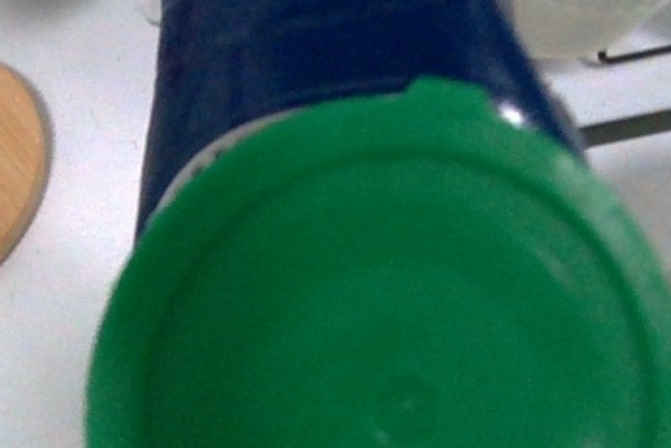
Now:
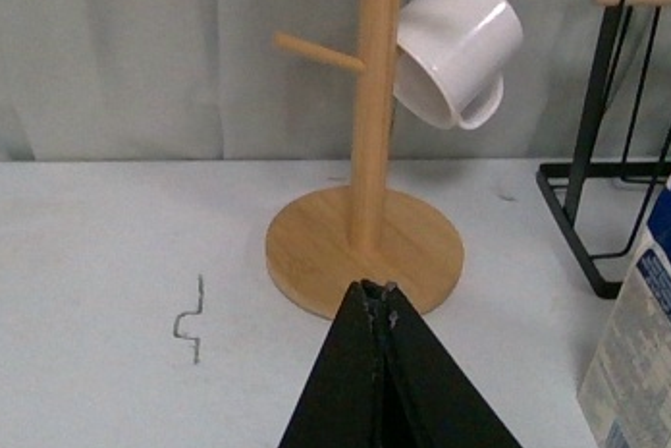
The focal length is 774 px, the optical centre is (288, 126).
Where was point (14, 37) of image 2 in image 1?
out of view
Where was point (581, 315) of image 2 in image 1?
hidden
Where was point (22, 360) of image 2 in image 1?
out of view
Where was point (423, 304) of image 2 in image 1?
out of view
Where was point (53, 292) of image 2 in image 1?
out of view
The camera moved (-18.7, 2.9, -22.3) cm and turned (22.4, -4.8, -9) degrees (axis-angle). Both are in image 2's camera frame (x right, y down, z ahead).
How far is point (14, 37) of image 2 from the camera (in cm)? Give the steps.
Same point in image 1: out of view, so can't triangulate
Depth: about 50.8 cm
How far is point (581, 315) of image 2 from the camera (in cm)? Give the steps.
Same point in image 1: hidden, so can't triangulate
Depth: about 45.5 cm
